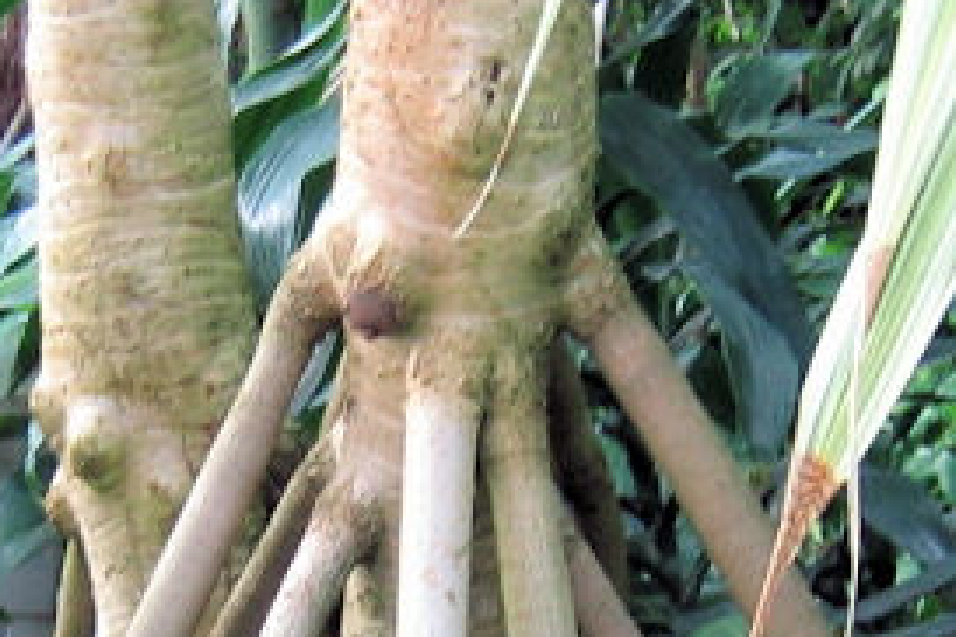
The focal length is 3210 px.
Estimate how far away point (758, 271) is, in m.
3.14
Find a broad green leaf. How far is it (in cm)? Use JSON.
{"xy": [719, 257], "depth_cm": 312.9}
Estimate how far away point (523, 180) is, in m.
2.67
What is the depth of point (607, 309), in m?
2.73
